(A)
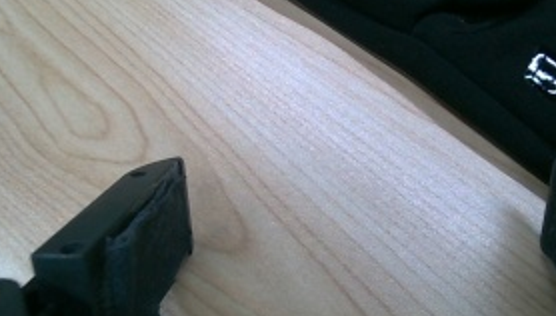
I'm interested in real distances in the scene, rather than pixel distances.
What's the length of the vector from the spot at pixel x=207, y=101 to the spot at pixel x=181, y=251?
About 4.7 cm apart.
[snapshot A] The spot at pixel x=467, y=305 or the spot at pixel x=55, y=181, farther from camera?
The farther one is the spot at pixel x=55, y=181.
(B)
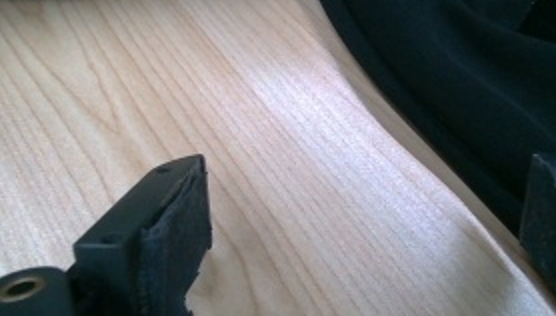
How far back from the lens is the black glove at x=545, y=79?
Approximately 10.8 cm.
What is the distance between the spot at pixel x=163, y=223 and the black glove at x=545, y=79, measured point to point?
Best guess: 10.1 cm.
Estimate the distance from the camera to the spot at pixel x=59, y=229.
The spot at pixel x=59, y=229 sits about 11.4 cm away.
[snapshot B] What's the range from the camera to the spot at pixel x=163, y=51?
Somewhere near 13.7 cm.
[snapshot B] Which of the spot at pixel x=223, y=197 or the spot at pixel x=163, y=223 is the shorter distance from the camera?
The nearer one is the spot at pixel x=163, y=223.
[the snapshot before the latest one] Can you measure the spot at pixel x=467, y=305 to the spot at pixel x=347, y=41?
I get 7.9 cm.
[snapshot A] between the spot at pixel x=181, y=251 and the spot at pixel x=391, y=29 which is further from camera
The spot at pixel x=391, y=29 is the more distant one.
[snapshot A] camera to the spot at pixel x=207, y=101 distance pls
Around 12.2 cm.
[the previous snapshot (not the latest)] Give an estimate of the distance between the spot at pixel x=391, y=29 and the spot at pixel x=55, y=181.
I'd say 9.6 cm.
